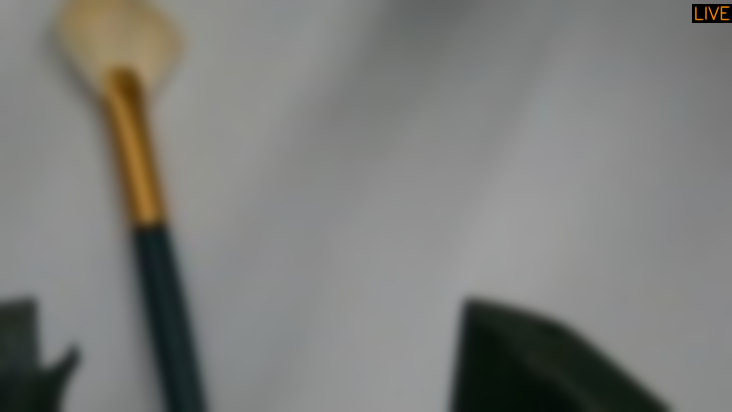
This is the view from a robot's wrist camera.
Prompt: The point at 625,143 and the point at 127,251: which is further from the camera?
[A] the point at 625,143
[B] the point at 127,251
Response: [A]

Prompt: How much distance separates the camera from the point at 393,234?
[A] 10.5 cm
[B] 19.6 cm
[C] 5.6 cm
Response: [B]

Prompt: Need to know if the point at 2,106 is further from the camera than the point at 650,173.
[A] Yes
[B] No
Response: [B]

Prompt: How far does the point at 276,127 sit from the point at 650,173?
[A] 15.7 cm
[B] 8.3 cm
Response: [B]

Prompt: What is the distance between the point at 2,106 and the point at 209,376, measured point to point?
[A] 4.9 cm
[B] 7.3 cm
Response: [B]

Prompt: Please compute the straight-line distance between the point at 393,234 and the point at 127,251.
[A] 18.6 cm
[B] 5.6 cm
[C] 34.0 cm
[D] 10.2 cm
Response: [B]

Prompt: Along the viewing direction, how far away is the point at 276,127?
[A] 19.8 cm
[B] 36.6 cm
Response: [A]

